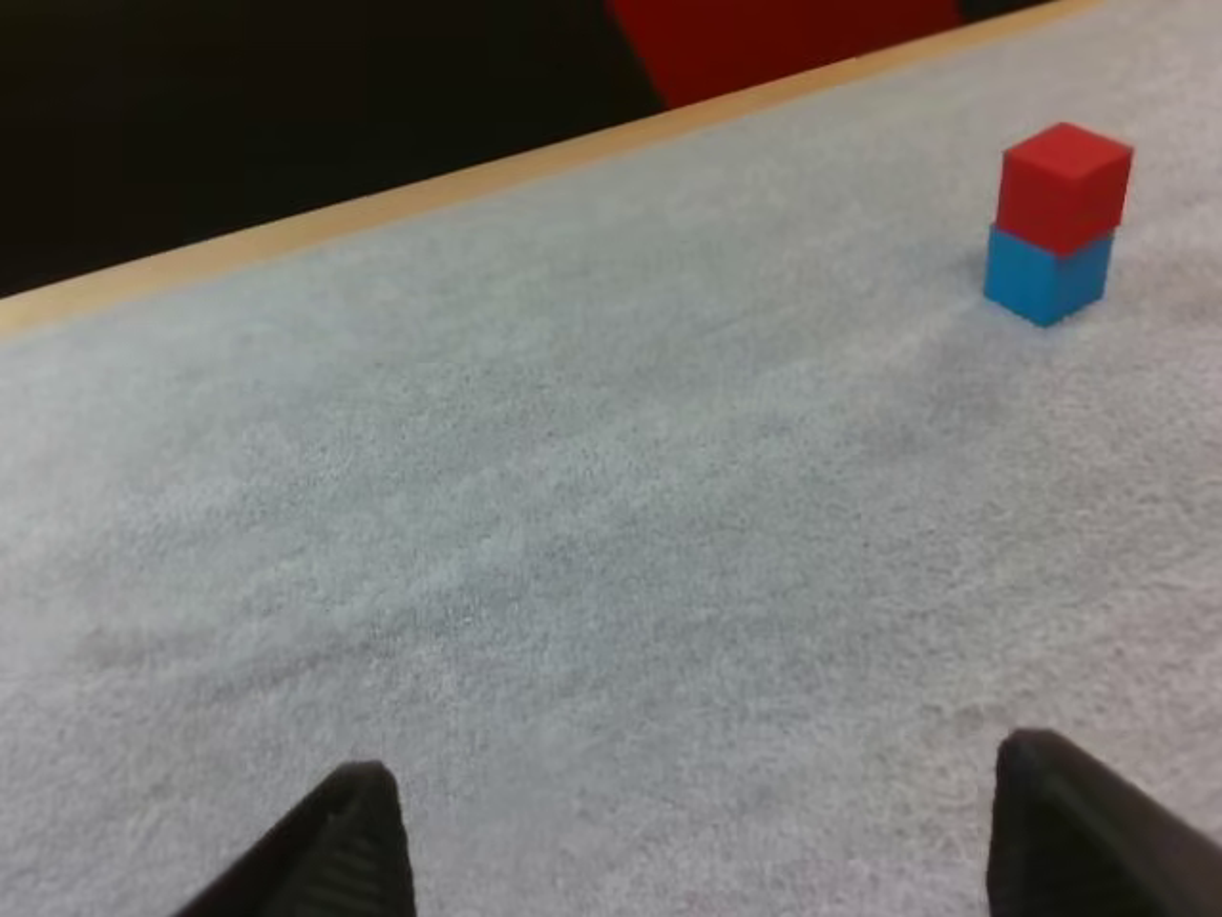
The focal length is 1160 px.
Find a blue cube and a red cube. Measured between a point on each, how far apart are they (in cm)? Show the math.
Blue cube: at (1037, 285), depth: about 53.9 cm
Red cube: at (1062, 176), depth: about 50.0 cm
Gap in the image plane: about 4.0 cm
Depth gap = 53.9 - 50.0 = 3.9 cm
Distance = sqrt(gap in the image plane^2 + depth gap^2) = sqrt(4.0^2 + 3.9^2) = 5.6 cm
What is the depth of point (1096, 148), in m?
0.514
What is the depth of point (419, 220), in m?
0.700
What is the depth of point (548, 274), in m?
0.638
